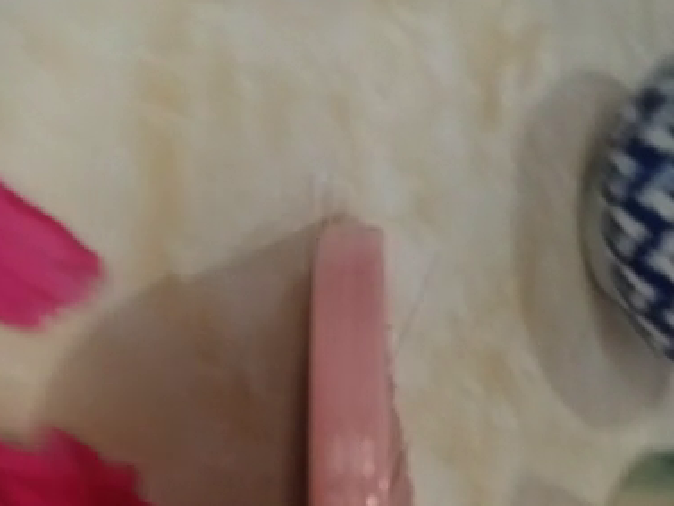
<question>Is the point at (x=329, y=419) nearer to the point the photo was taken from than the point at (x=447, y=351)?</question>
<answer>Yes.</answer>
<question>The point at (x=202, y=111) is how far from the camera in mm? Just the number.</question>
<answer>189</answer>
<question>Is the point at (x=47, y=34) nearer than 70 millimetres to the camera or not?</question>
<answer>No.</answer>
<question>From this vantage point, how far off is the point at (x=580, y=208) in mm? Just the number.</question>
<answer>287</answer>
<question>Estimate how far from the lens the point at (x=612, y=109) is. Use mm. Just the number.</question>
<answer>307</answer>
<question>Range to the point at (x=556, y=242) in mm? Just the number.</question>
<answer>276</answer>
